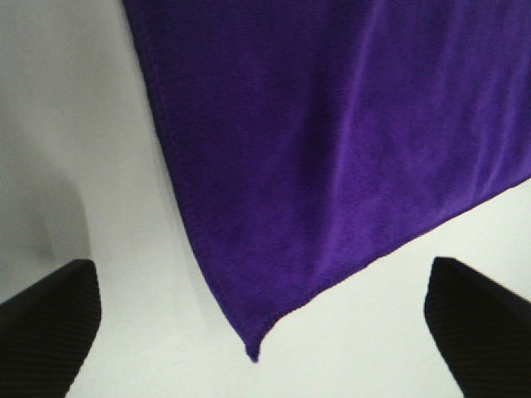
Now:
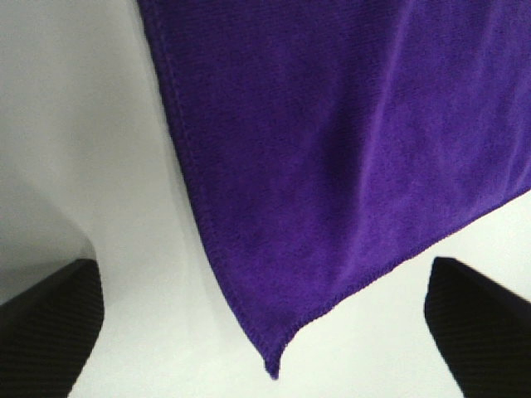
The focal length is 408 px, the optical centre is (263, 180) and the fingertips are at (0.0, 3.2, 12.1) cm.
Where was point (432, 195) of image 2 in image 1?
[402, 196]
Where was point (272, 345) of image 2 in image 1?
[252, 331]
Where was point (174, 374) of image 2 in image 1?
[162, 359]
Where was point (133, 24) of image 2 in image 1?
[125, 39]
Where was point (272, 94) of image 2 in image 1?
[249, 101]
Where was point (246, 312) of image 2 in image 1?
[227, 299]
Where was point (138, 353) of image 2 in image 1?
[128, 336]
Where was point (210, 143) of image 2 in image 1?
[193, 143]
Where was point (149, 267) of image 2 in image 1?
[139, 255]
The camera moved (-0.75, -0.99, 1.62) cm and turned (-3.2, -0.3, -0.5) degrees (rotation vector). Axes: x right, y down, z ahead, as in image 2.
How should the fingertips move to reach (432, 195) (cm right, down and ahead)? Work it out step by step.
In image 1: (402, 196)
Lens distortion: small
Corrected for the turn = (402, 196) rotated by (3.2, 0.3, 0.5) degrees = (404, 174)
Shift in x = 404 - 432 = -28 px
Pixels from centre = 404 - 263 = 141 px
Depth = (focal length × move right - pixels from centre × move ahead) / shift = (408 × (-0.75) - 141 × 1.62) / (-28) = (-306 - 228.42) / (-28) = -534.42 / (-28) = 19.1 cm
Right of the camera = (x - centre x) × depth / focal length = (432 - 263) × 19.1 / 408 = 7.9 cm
Down from the camera = (y - centre y) × depth / focal length = (195 - 180) × 19.1 / 408 = 0.7 cm
Offset = (right, down, depth) - fingertips = (7.9, 0.7, 19.1) - (0.0, 3.2, 12.1) = (7.9, -2.5, 7.0) cm
If I closed now, would that point be between the fingertips? no
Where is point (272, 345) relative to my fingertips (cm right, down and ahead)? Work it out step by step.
In image 1: (252, 331)
Lens distortion: small
Corrected for the turn = (252, 331) rotated by (3.2, 0.3, 0.5) degrees = (253, 305)
Shift in y = 305 - 345 = -40 px
Pixels from centre = 305 - 180 = 125 px
Depth = (focal length × move down - pixels from centre × move ahead) / shift = (408 × (-0.99) - 125 × 1.62) / (-40) = (-403.92 - 202.5) / (-40) = -606.42 / (-40) = 15.2 cm
Right of the camera = (x - centre x) × depth / focal length = (272 - 263) × 15.2 / 408 = 0.3 cm
Down from the camera = (y - centre y) × depth / focal length = (345 - 180) × 15.2 / 408 = 6.1 cm
Offset = (right, down, depth) - fingertips = (0.3, 6.1, 15.2) - (0.0, 3.2, 12.1) = (0.3, 2.9, 3.1) cm
If I closed now, would that point be between the fingertips? no
